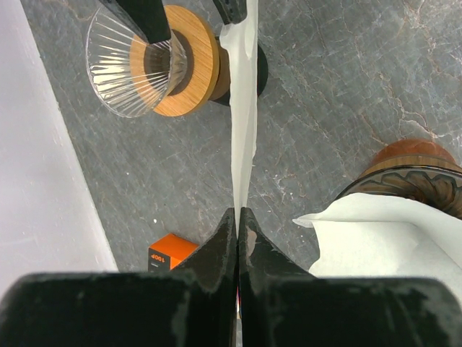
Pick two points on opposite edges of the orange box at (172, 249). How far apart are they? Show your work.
Physical span ≈ 7.2 cm
Endpoints: (148, 265), (186, 240)
Span in the image = √((186 − 148)² + (265 − 240)²) = 45 px
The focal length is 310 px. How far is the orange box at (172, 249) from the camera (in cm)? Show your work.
Distance = focal length × physical span ÷ span in the image = 310 × 7.2 ÷ 45 = 49.6 cm
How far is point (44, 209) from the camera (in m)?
0.575
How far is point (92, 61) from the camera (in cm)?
27.2
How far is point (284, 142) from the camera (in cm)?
41.0
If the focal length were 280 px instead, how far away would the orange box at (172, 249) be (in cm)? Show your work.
Distance = focal length × physical span ÷ span in the image = 280 × 7.2 ÷ 45 = 44.8 cm
